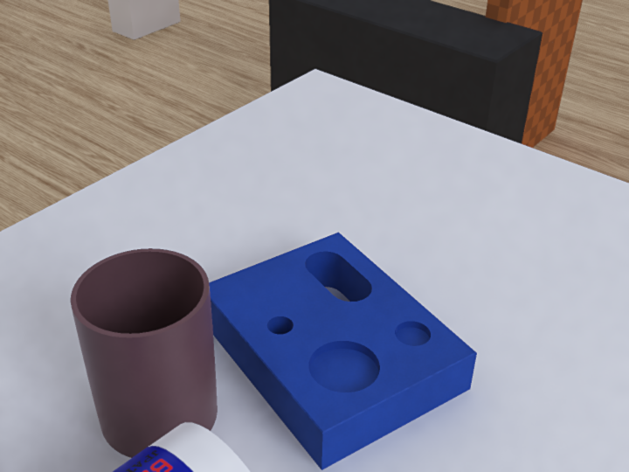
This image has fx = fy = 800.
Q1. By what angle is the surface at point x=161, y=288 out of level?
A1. 90 deg

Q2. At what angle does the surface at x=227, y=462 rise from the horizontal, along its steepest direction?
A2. 15 deg

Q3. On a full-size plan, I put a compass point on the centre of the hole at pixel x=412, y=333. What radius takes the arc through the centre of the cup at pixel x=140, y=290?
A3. 11.9 centimeters

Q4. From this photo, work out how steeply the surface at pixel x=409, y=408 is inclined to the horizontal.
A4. 90 deg

